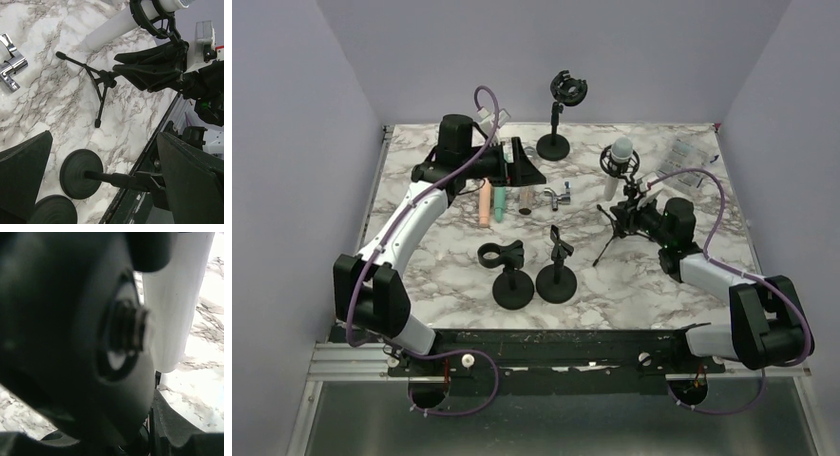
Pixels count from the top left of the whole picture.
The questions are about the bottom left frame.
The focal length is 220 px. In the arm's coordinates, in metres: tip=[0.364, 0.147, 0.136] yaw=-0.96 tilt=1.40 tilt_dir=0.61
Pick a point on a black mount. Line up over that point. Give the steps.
Black mount: at (74, 331)
Spot straight below the gripper: (141, 435)
Gap right in the image ≈ -0.004 m
Gap up in the image ≈ -0.030 m, after correcting for the viewing angle (in raw pixels, the point is above the landing spot)
Image right, in the arm's axes = (cos(yaw), sin(yaw)) = (cos(-0.96), sin(-0.96)) = (0.574, -0.819)
Image up, in the arm's axes = (-sin(yaw), cos(yaw)) = (0.819, 0.574)
Move = gap right × image right + gap up × image up = -0.004 × (0.574, -0.819) + (-0.030) × (0.819, 0.574) = (-0.027, -0.014) m
Target = tip + move = (0.364, 0.147) + (-0.027, -0.014) = (0.337, 0.133) m
Length of the move = √((-0.027)² + (-0.014)²) = 0.030 m
Lined up to begin with (within 0.02 m)? 0.030 ≥ 0.02, so no
